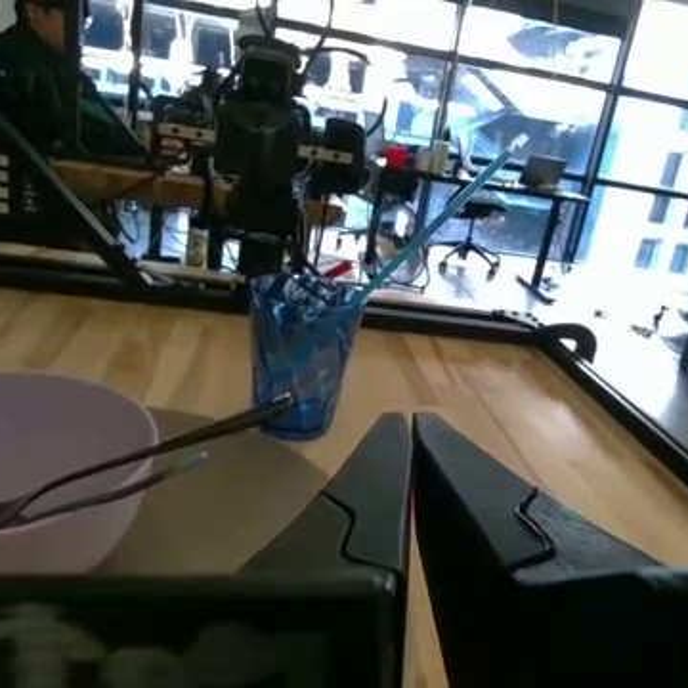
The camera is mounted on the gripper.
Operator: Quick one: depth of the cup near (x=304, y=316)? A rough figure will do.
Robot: Its depth is about 44 cm.
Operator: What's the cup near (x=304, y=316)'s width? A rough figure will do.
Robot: Approximately 7 cm.
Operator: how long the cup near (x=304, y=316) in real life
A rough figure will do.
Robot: My estimate is 13 cm.
